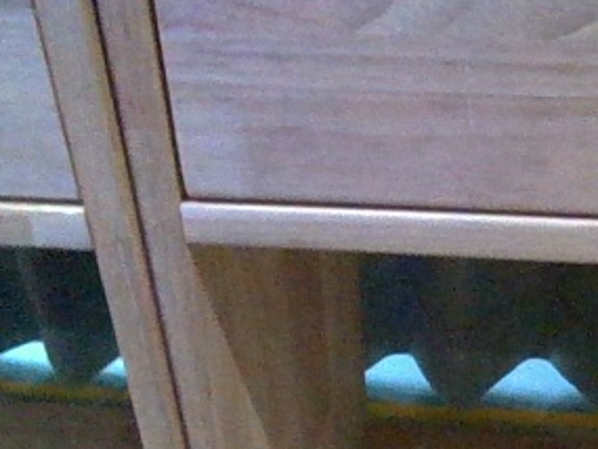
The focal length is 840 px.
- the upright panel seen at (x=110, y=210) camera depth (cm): 35
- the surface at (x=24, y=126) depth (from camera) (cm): 34
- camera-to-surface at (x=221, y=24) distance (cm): 30
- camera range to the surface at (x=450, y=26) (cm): 28
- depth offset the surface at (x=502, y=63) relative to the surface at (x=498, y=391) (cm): -54
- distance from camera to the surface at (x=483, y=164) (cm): 30
